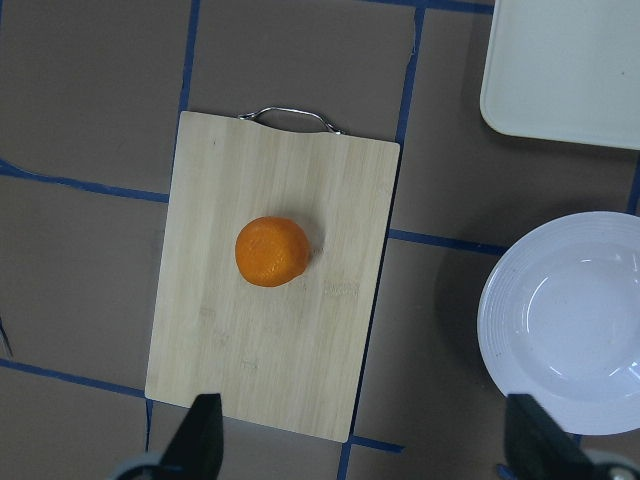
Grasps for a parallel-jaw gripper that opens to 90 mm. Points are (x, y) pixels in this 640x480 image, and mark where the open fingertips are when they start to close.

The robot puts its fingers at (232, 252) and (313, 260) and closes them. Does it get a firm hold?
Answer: Yes

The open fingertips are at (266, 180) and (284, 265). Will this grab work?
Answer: No

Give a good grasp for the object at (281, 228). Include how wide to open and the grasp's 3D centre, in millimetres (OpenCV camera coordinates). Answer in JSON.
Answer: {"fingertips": [[256, 209], [290, 290]], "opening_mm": 90, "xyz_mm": [-52, 12, 473]}

